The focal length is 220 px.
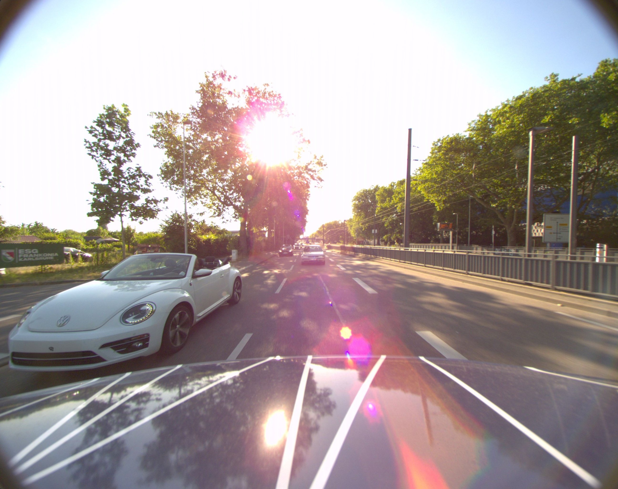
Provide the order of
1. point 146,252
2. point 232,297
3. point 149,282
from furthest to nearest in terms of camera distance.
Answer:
point 146,252, point 232,297, point 149,282

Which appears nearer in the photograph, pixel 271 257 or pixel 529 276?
pixel 529 276

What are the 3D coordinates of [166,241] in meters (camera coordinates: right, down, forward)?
(-14.10, -0.59, 21.29)

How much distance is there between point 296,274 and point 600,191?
166 feet

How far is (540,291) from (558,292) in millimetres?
811

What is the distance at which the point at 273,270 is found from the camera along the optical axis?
533 inches

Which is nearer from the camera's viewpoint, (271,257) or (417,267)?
(417,267)

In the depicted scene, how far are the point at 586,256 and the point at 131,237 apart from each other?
51.3m

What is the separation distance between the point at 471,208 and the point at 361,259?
34893 mm

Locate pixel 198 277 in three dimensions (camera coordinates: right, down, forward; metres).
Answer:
(-2.39, 0.66, 4.65)

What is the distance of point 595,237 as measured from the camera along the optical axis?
30.4 metres

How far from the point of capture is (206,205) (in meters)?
25.3

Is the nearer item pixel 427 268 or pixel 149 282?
pixel 149 282

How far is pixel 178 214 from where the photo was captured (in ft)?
65.6

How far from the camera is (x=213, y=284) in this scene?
4623mm

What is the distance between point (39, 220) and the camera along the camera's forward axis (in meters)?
58.5

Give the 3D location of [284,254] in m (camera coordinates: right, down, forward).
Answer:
(-3.16, 0.92, 26.79)

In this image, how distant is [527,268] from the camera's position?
6.34 m

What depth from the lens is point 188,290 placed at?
12.1ft

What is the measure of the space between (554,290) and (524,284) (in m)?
0.72

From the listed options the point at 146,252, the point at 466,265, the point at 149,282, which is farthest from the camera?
the point at 146,252

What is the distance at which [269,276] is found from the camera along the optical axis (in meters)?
11.3

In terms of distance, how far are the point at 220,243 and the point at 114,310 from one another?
90.3ft
